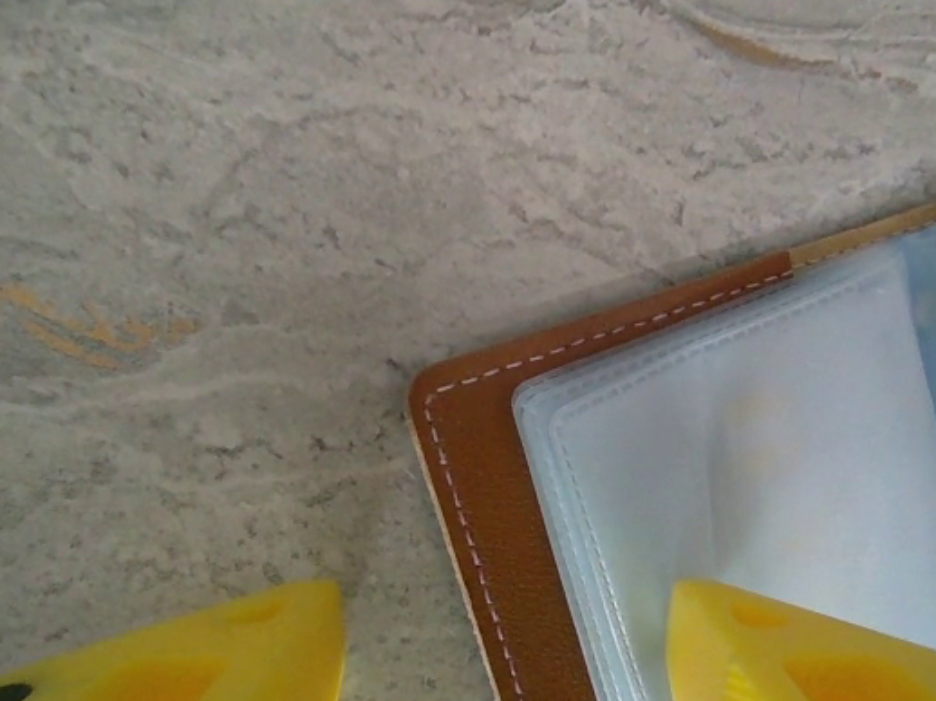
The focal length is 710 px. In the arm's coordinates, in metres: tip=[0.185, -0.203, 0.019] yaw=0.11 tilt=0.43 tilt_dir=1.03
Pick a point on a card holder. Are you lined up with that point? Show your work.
Card holder: pixel (483, 515)
Going straight down, the gripper lands at: (499, 610)
Error right in the image ≈ -0.003 m
Error up in the image ≈ 0.013 m
Image right, in the arm's axes = (cos(yaw), sin(yaw)) = (cos(0.11), sin(0.11)) = (0.994, 0.110)
Image up, in the arm's axes = (-sin(yaw), cos(yaw)) = (-0.110, 0.994)
Move = error right × image right + error up × image up = -0.003 × (0.994, 0.110) + 0.013 × (-0.110, 0.994) = (-0.004, 0.013) m
Goal = tip + move = (0.185, -0.203) + (-0.004, 0.013) = (0.181, -0.190) m
Distance to move = √((-0.004)² + 0.013²) = 0.014 m
Lined up (within 0.02 m)? 0.014 < 0.02, so yes
